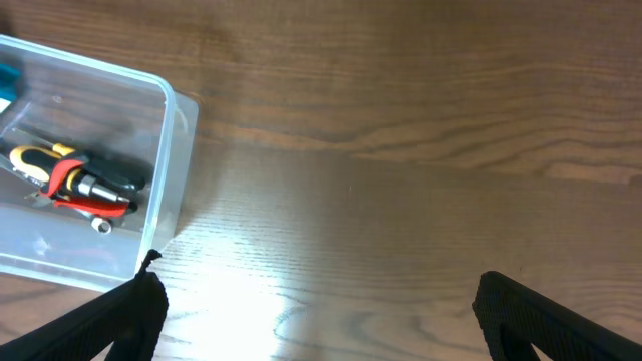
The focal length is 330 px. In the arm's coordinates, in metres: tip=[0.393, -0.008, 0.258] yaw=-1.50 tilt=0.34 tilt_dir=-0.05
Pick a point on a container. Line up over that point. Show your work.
Container: at (94, 105)
Where the gripper would land: (309, 187)
Gap right in the picture ≈ -0.231 m
Gap up in the picture ≈ 0.089 m
Picture right, in the arm's axes = (cos(yaw), sin(yaw)) = (cos(-1.50), sin(-1.50)) = (0.071, -0.997)
Picture up, in the arm's axes = (-sin(yaw), cos(yaw)) = (0.997, 0.071)
Move = gap right × picture right + gap up × picture up = -0.231 × (0.071, -0.997) + 0.089 × (0.997, 0.071) = (0.072, 0.237) m
Target = tip + move = (0.393, -0.008) + (0.072, 0.237) = (0.465, 0.229) m
Length of the move = √(0.072² + 0.237²) = 0.248 m
Already lined up (within 0.02 m)? 0.248 ≥ 0.02, so no
